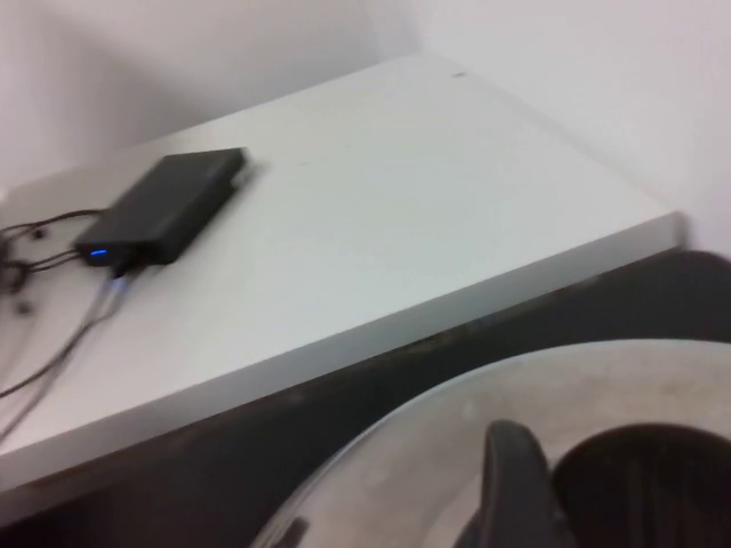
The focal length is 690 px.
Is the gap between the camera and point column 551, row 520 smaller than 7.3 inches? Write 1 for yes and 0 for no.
1

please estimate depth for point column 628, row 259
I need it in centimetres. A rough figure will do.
50

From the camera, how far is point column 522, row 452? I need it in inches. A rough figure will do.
4

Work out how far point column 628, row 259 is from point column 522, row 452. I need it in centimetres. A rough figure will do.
43

